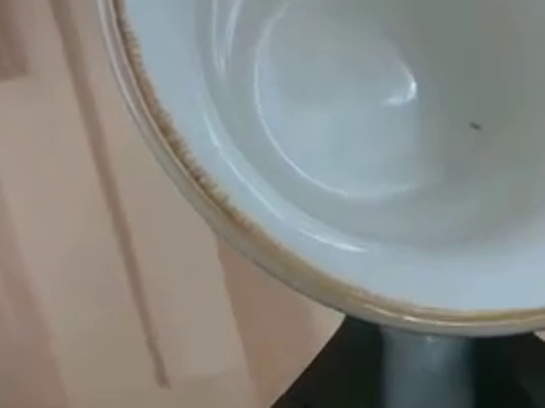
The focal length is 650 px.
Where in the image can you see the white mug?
(469, 59)

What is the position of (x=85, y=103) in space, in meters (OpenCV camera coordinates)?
(-0.085, -0.047, 0.317)

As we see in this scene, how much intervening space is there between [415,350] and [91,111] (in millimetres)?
258

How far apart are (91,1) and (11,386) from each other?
0.19 metres

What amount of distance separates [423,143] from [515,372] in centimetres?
5.0

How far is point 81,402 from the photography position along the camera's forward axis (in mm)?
328

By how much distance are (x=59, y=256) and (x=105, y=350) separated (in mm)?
51

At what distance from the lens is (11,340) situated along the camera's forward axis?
32.8cm

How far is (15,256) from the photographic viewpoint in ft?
1.06

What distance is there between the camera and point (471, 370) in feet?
0.29

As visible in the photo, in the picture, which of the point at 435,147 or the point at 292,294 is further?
the point at 292,294

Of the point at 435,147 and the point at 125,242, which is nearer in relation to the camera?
the point at 435,147

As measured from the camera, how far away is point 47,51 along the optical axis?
0.32 m

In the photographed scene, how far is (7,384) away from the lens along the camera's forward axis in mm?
329

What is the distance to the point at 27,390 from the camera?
329 millimetres

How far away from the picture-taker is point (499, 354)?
8.2cm

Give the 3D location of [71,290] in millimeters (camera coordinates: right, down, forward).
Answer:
(-95, 42, 324)
